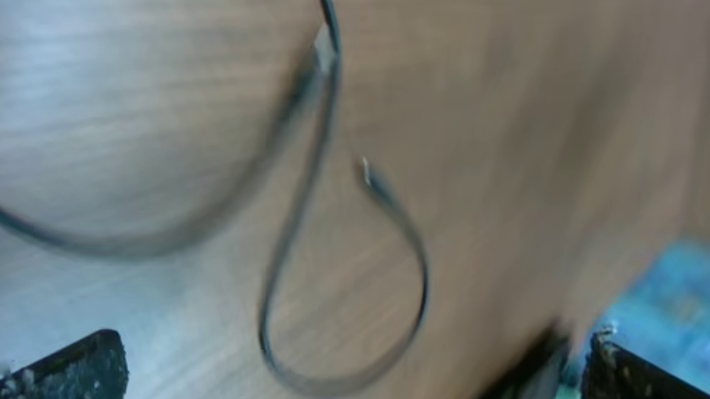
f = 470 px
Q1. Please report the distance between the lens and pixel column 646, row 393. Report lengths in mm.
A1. 75

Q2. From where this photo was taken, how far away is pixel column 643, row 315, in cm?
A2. 89.6

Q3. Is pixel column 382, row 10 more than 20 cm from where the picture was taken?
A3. Yes

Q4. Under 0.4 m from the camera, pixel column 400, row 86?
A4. Yes

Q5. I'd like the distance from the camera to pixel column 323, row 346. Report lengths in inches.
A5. 11.6

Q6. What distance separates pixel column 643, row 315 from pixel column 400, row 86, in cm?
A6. 86.0

